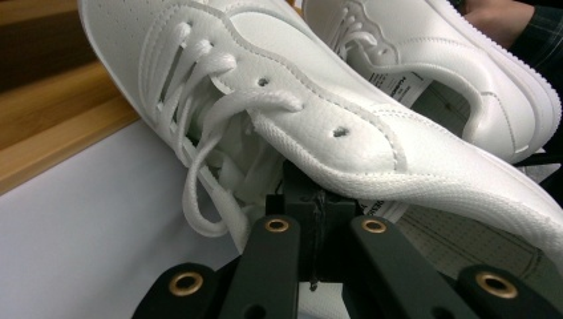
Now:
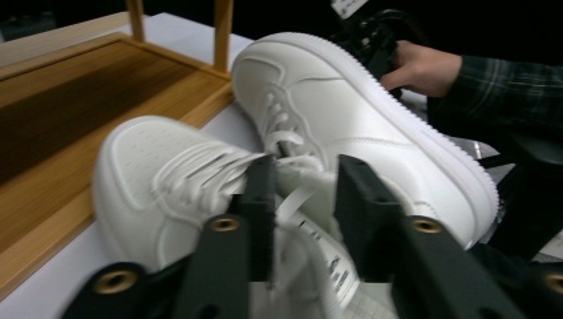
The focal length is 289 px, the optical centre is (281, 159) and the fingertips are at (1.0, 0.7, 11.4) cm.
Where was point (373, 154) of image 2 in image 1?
[446, 52]
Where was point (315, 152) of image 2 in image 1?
[389, 49]
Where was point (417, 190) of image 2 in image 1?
[484, 82]
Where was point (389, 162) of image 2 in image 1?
[459, 59]
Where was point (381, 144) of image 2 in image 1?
[453, 44]
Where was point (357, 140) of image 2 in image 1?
[431, 39]
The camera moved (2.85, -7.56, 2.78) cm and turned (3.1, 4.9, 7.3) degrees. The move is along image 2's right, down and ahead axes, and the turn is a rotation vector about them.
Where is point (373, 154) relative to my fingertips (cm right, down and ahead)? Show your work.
Same point in image 1: (446, 52)
Lens distortion: small
Corrected for the turn = (446, 52) rotated by (-3.1, -4.9, -7.3) degrees = (399, 56)
Parallax in y = 56 - 154 = -98 px
Pixels from centre = 56 - 159 = -103 px
Depth = (focal length · move down - pixels from centre · move ahead) / parallax = (289 · (-7.56) - (-103) · 2.78) / (-98) = (-2184.84 - (-286.34)) / (-98) = -1898.5 / (-98) = 19.4 cm
Right of the camera = (x - centre x) · depth / focal length = (373 - 281) · 19.4 / 289 = 6.2 cm
Down from the camera = (y - centre y) · depth / focal length = (154 - 159) · 19.4 / 289 = -0.3 cm
From the fingertips = (right, down, depth) - fingertips = (6.2, -0.3, 19.4) - (1.0, 0.7, 11.4) = (5.2, -1.0, 8.0) cm
Between the fingers? no
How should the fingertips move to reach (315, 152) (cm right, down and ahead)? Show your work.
Same point in image 1: (389, 49)
Lens distortion: small
Corrected for the turn = (389, 49) rotated by (-3.1, -4.9, -7.3) degrees = (347, 58)
Parallax in y = 58 - 152 = -94 px
Pixels from centre = 58 - 159 = -101 px
Depth = (focal length · move down - pixels from centre · move ahead) / parallax = (289 · (-7.56) - (-101) · 2.78) / (-94) = (-2184.84 - (-280.78)) / (-94) = -1904.06 / (-94) = 20.3 cm
Right of the camera = (x - centre x) · depth / focal length = (315 - 281) · 20.3 / 289 = 2.4 cm
Down from the camera = (y - centre y) · depth / focal length = (152 - 159) · 20.3 / 289 = -0.5 cm
From the fingertips = (right, down, depth) - fingertips = (2.4, -0.5, 20.3) - (1.0, 0.7, 11.4) = (1.4, -1.2, 8.9) cm
Between the fingers? no
